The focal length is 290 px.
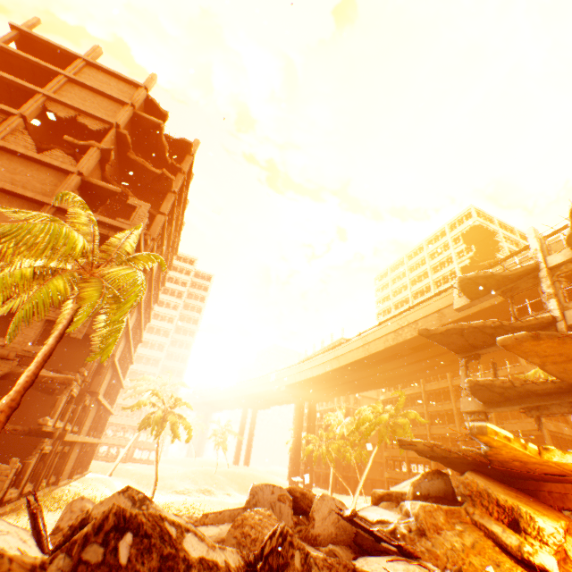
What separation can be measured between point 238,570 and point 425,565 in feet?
21.4

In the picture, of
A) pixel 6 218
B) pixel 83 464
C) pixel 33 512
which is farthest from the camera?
pixel 83 464

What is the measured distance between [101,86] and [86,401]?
2604 cm

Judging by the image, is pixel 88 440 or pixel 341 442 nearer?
pixel 88 440

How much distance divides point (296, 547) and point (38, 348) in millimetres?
17022

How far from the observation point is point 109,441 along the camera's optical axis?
4669cm

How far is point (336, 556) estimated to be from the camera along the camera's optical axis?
8.24m

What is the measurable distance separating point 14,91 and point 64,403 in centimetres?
2342

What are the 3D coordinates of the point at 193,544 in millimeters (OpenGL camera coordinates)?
(-984, -2751, -3041)

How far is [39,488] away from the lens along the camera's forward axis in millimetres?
16031

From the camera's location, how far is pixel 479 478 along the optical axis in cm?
1016

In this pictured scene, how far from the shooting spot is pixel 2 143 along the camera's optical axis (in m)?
18.5

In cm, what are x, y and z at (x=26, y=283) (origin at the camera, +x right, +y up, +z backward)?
(-929, 8, -1023)

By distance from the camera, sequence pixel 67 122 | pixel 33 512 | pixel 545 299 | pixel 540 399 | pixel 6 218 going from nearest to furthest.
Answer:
pixel 33 512, pixel 540 399, pixel 545 299, pixel 6 218, pixel 67 122

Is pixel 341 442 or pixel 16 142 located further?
pixel 341 442

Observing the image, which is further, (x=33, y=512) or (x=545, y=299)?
(x=545, y=299)

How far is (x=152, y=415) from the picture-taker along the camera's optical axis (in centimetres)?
2481

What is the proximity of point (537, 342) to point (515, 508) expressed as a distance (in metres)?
5.08

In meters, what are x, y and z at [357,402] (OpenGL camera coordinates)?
(16.16, -26.53, -65.06)

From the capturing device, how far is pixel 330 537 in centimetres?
927

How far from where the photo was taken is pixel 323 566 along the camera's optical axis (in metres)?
6.78

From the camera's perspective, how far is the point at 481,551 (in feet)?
27.2

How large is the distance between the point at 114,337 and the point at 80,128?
22.3m
